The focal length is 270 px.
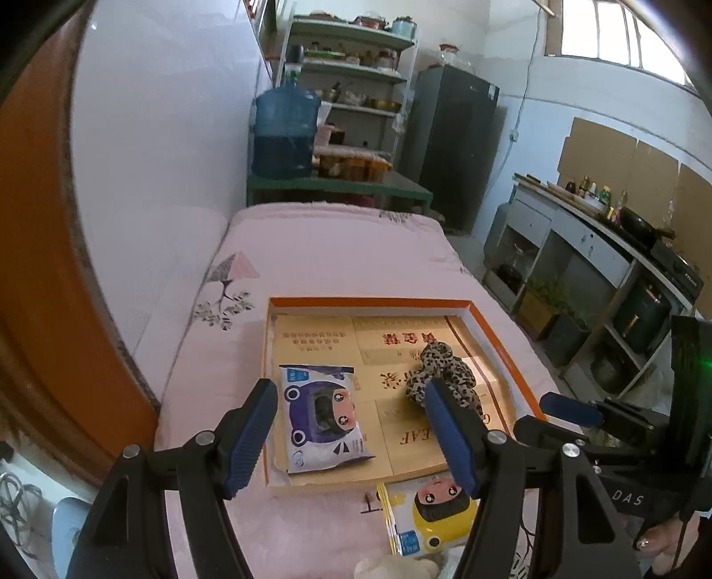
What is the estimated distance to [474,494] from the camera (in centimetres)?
6.0

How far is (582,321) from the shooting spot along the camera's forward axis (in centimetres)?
101.5

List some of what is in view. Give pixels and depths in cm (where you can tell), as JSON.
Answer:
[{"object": "counter", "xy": [601, 250]}, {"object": "yellow cartoon packet", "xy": [434, 512], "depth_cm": 17.7}, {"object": "purple cartoon wipes packet", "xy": [321, 417], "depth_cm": 22.7}, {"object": "orange-rimmed shallow box", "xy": [370, 303], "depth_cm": 36.5}, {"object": "leopard-print cloth", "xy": [445, 372]}, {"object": "blue water jug", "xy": [285, 134]}]

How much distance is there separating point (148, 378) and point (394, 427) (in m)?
0.250

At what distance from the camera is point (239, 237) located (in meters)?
0.524

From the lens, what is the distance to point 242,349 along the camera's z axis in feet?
0.984

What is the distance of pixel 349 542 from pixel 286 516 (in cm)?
5.5

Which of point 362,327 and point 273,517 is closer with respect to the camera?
point 273,517

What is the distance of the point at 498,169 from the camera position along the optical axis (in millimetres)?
1940

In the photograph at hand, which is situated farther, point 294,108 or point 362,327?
point 294,108

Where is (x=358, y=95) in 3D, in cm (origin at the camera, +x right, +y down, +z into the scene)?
(3.6, -168.2, 164.4)

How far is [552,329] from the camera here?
3.753ft

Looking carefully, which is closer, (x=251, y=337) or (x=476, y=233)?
(x=251, y=337)

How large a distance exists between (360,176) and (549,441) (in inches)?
45.53

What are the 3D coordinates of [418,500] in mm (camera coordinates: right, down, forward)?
(55, 160, 187)

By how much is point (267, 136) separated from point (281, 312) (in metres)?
0.922

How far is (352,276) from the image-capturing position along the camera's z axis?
17.99 inches

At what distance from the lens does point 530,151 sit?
1553 millimetres
